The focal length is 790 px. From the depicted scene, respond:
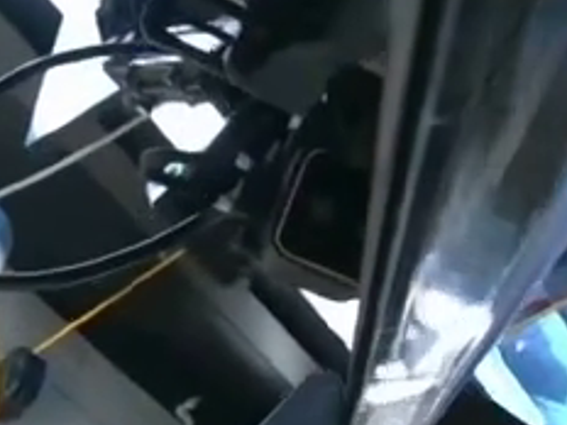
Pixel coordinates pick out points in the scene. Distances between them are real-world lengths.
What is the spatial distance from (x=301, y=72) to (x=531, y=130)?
201 mm

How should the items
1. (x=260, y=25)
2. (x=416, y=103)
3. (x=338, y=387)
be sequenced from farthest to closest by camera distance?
(x=260, y=25) > (x=338, y=387) > (x=416, y=103)

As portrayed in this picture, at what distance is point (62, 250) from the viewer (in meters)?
3.60

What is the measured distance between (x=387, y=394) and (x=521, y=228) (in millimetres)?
29

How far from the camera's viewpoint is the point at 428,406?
0.09m

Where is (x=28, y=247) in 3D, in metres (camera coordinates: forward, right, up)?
(3.583, -1.151, -0.163)

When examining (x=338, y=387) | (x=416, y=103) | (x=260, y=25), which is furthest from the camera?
(x=260, y=25)

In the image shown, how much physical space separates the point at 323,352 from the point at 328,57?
377.1 centimetres

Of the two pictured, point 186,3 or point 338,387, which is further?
point 186,3

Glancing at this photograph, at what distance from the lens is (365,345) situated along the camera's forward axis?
0.08m

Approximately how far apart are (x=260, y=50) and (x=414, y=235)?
191 millimetres

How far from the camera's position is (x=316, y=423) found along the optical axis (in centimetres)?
8.2

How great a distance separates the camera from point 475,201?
6.5 centimetres

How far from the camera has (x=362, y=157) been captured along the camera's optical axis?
0.29 m

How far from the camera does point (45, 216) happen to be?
3.52 metres

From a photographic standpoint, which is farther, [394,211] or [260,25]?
[260,25]

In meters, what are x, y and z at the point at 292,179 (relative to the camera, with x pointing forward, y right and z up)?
(0.289, 0.003, 0.012)

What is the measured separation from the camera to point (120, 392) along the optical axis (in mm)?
3797

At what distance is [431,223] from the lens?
67 millimetres

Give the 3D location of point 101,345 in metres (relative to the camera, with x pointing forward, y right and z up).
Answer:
(3.804, -0.878, -0.645)

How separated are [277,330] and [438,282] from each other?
12.581 ft
